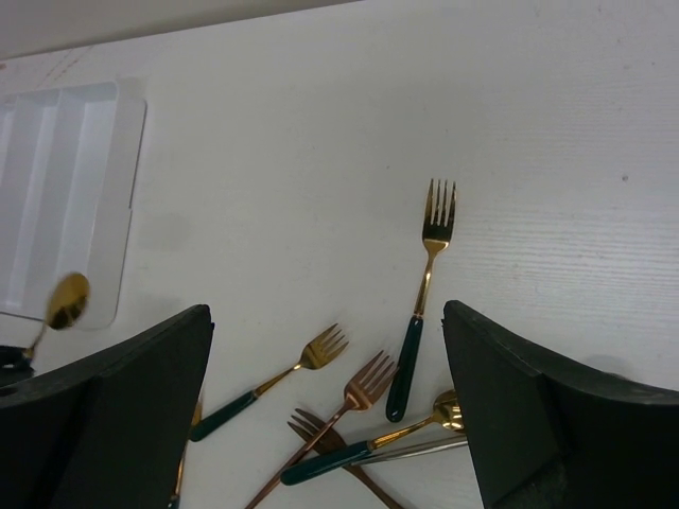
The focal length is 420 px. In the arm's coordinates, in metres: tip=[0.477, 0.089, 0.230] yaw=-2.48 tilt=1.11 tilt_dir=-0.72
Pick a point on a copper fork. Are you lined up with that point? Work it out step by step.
Copper fork: pixel (368, 384)
Going straight down, the gripper lands at: (427, 328)
Gap right in the picture ~ -0.050 m
Gap up in the picture ~ -0.043 m
Picture right, in the arm's axes = (cos(yaw), sin(yaw)) = (cos(-2.48), sin(-2.48)) = (-0.789, -0.614)
Picture up, in the arm's axes = (-sin(yaw), cos(yaw)) = (0.614, -0.789)
Move = gap right * picture right + gap up * picture up = -0.050 * (-0.789, -0.614) + (-0.043) * (0.614, -0.789) = (0.013, 0.065) m
Goal = tip + move = (0.477, 0.089) + (0.013, 0.065) = (0.490, 0.154) m
Distance to move = sqrt(0.013**2 + 0.065**2) = 0.066 m
Lined up (within 0.02 m)? 0.066 >= 0.02, so no
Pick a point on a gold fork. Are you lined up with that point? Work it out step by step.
Gold fork: pixel (324, 349)
Going straight down, the gripper lands at: (427, 328)
Gap right in the picture ~ -0.089 m
Gap up in the picture ~ -0.015 m
Picture right, in the arm's axes = (cos(yaw), sin(yaw)) = (cos(-2.48), sin(-2.48)) = (-0.789, -0.614)
Picture up, in the arm's axes = (-sin(yaw), cos(yaw)) = (0.614, -0.789)
Move = gap right * picture right + gap up * picture up = -0.089 * (-0.789, -0.614) + (-0.015) * (0.614, -0.789) = (0.061, 0.066) m
Goal = tip + move = (0.477, 0.089) + (0.061, 0.066) = (0.538, 0.155) m
Distance to move = sqrt(0.061**2 + 0.066**2) = 0.090 m
Lined up (within 0.02 m)? 0.090 >= 0.02, so no
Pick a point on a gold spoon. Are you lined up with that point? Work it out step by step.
Gold spoon: pixel (67, 304)
Going straight down, the gripper lands at: (427, 328)
Gap right in the picture ~ -0.242 m
Gap up in the picture ~ 0.018 m
Picture right, in the arm's axes = (cos(yaw), sin(yaw)) = (cos(-2.48), sin(-2.48)) = (-0.789, -0.614)
Picture up, in the arm's axes = (-sin(yaw), cos(yaw)) = (0.614, -0.789)
Move = gap right * picture right + gap up * picture up = -0.242 * (-0.789, -0.614) + 0.018 * (0.614, -0.789) = (0.202, 0.134) m
Goal = tip + move = (0.477, 0.089) + (0.202, 0.134) = (0.679, 0.223) m
Distance to move = sqrt(0.202**2 + 0.134**2) = 0.242 m
Lined up (within 0.02 m)? 0.242 >= 0.02, so no
